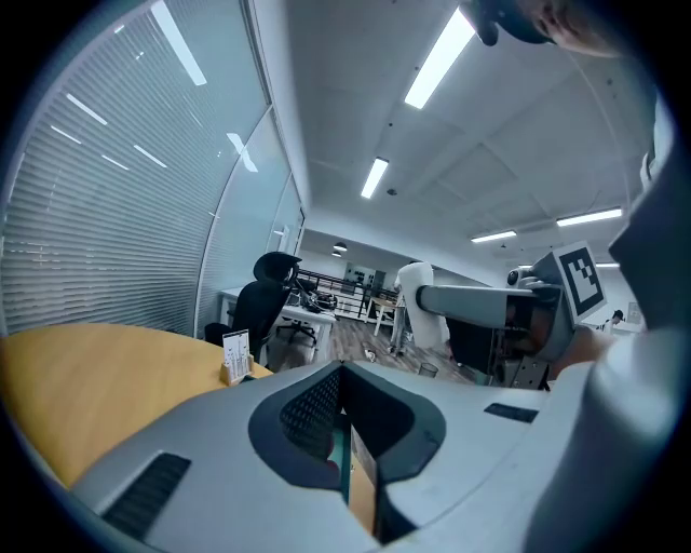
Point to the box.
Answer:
(342, 459)

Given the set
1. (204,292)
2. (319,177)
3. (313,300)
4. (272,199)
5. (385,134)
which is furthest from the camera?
(319,177)

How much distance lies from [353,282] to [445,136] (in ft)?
12.953

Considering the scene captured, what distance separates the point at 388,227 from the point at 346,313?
8.997 ft

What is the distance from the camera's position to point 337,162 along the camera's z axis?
10.732ft

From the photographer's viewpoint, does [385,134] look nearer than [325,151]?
Yes

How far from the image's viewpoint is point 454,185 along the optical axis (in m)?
3.075

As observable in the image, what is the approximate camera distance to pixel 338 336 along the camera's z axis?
3.132 m

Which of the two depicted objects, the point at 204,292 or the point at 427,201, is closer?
the point at 204,292

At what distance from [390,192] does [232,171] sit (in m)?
2.705

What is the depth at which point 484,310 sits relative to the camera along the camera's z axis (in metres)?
0.109

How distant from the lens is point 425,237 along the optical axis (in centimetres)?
446.9

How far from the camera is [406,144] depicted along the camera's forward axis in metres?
2.464

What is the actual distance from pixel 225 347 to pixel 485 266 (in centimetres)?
670.8

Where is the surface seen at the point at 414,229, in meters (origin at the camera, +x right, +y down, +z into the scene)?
(1.943, -1.367, 4.425)

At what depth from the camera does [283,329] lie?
106.14 inches

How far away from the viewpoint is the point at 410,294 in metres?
0.160

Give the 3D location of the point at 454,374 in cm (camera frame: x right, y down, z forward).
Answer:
(194.2, 177.3, 238.6)
